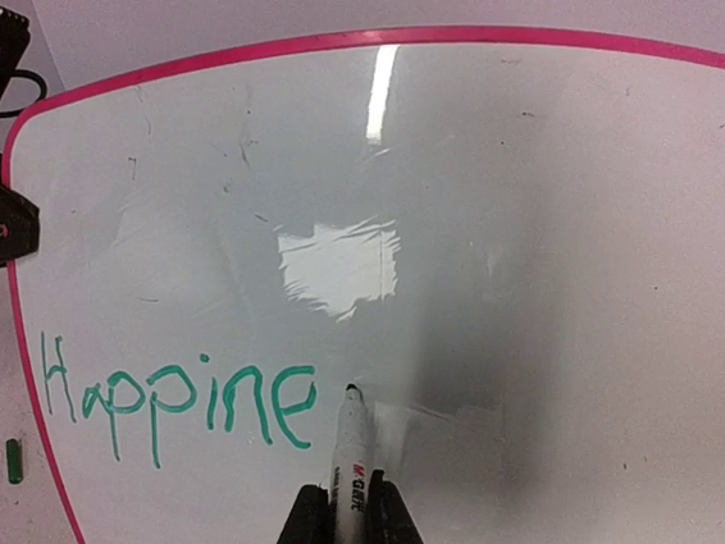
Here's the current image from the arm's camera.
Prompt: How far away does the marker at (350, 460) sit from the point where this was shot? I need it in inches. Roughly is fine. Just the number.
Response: 4

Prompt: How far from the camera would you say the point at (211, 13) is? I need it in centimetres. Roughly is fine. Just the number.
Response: 48

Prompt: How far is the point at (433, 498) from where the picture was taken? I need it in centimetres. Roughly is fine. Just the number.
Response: 15

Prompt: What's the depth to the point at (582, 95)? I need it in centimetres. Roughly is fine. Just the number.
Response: 12

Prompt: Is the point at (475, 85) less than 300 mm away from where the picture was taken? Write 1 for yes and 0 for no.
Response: 1

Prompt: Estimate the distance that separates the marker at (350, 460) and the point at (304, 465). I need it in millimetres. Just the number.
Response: 70

